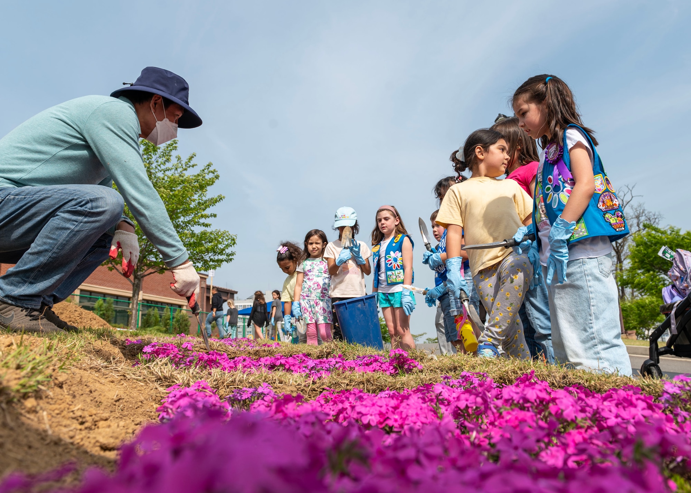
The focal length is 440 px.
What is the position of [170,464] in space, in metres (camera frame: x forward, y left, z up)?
(0.66, 0.27, -0.33)

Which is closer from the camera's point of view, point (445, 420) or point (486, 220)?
point (445, 420)

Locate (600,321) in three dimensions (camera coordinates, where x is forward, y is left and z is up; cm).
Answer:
(294, -172, -51)

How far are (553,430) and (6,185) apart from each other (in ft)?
10.7

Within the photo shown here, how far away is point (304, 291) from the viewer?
7.25m

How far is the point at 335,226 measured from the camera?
7.07m

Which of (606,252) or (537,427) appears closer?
(537,427)

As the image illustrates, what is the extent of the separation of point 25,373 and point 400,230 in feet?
17.7

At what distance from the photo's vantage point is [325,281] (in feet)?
24.0

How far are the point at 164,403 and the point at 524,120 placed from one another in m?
3.27

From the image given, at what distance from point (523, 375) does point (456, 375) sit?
0.59 meters

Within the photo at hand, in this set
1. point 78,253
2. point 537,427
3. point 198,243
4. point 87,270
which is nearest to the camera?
point 537,427

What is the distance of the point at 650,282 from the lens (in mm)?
26859

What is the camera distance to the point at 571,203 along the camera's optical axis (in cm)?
303

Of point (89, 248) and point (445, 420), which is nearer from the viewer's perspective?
point (445, 420)

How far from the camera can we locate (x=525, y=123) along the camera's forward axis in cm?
354

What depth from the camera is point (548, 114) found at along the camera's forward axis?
340 centimetres

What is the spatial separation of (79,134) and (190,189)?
16.5m

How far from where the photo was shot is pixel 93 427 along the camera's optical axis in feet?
5.36

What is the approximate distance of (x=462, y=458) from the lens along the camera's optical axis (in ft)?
3.41

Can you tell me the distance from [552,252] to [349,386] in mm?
1730

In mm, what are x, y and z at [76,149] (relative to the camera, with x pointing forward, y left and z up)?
(2924, 1805, 651)

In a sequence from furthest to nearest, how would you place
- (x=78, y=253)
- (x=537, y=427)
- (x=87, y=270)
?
1. (x=87, y=270)
2. (x=78, y=253)
3. (x=537, y=427)
